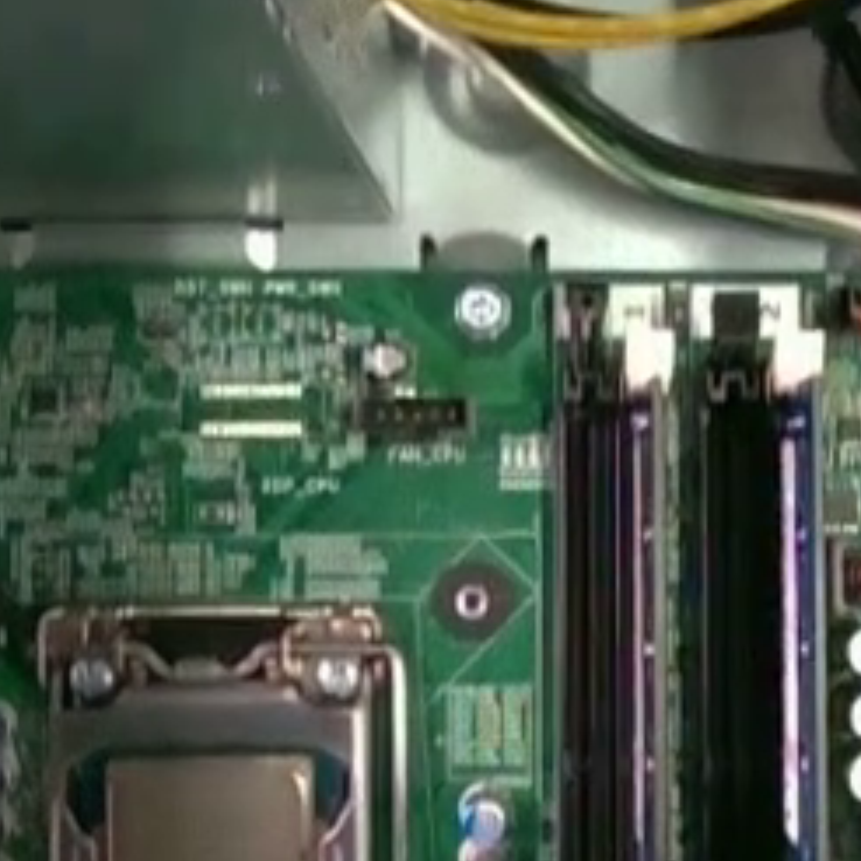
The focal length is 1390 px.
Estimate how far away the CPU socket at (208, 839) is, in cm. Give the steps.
True span: about 4.5 cm
Endpoints: (54, 839), (369, 839)
Span in pixels = 369 - 54 = 315 px
Distance from the camera = focal length * true span / span in pixels = 1390 * 4.5 / 315 = 19.9 cm
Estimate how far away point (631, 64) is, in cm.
22.1
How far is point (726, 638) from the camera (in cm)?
20.0
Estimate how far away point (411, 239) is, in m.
0.218
